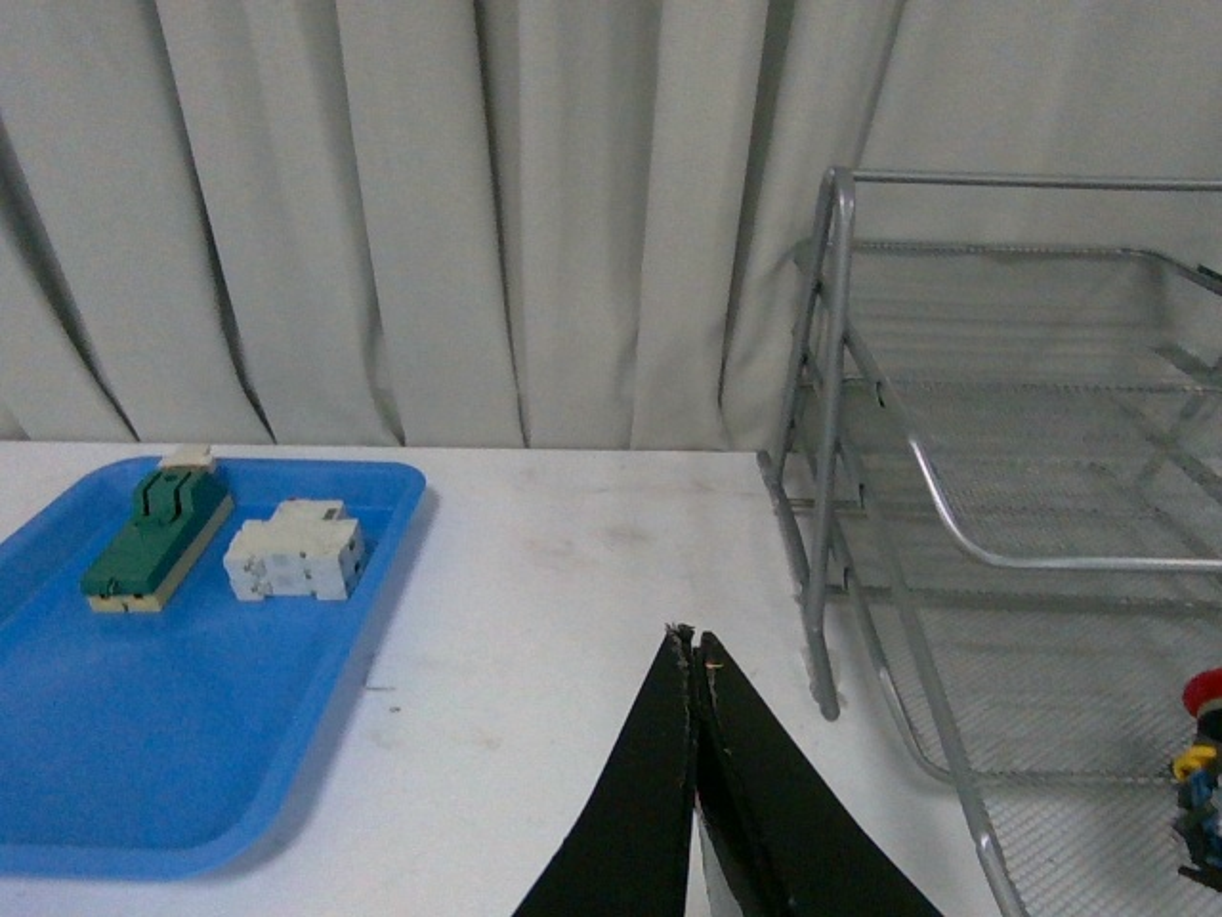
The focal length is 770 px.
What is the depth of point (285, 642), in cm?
48.3
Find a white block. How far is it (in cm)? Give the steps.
Location: (293, 551)
Opposite edges: (228, 550), (363, 550)
Size in pixels = 363 − 228 = 135 px
Real size ≈ 8.7 cm
Depth = focal length × real size ÷ size in pixels = 770 × 8.7 ÷ 135 = 49.6 cm
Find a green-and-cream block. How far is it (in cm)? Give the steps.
Location: (159, 537)
Opposite edges: (107, 610), (211, 461)
Size in pixels = √((211 − 107)² + (610 − 461)²) = 182 px
Real size ≈ 12.8 cm
Depth = focal length × real size ÷ size in pixels = 770 × 12.8 ÷ 182 = 54.2 cm
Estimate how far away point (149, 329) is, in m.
0.621
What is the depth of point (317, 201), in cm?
55.1
